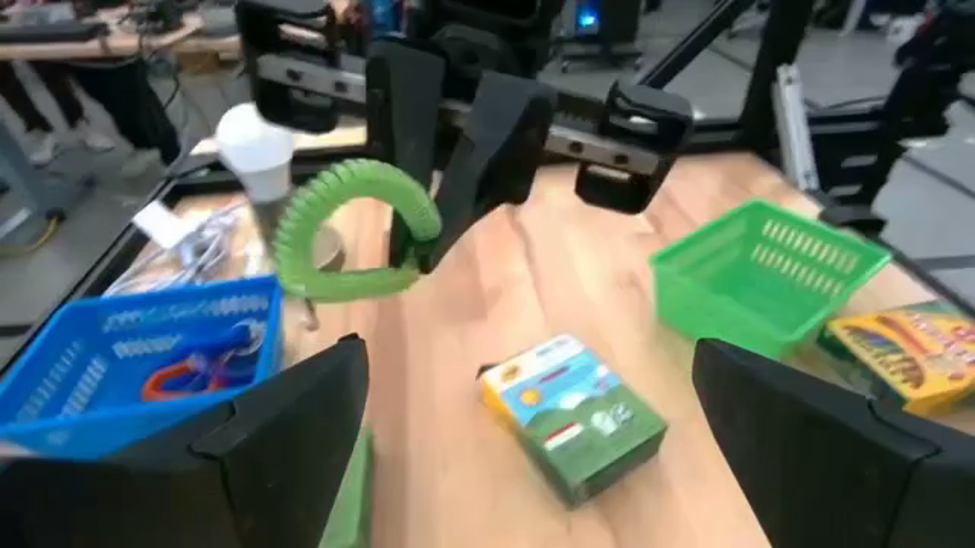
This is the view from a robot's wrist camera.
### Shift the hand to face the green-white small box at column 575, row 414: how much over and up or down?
Right: 4.0 centimeters; down: 12.4 centimeters

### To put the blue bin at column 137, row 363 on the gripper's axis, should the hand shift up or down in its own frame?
Down

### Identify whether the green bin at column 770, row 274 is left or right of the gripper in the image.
Right

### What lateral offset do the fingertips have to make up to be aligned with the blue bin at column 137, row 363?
Left: 28.0 centimeters

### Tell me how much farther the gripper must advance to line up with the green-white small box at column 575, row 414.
15.5 centimeters

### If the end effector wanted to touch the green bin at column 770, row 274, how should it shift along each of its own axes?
Right: 23.4 centimeters; down: 8.9 centimeters; forward: 31.1 centimeters

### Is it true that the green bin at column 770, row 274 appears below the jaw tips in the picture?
No

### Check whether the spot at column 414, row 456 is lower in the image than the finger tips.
Yes

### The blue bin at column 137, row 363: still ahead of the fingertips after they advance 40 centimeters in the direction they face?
No

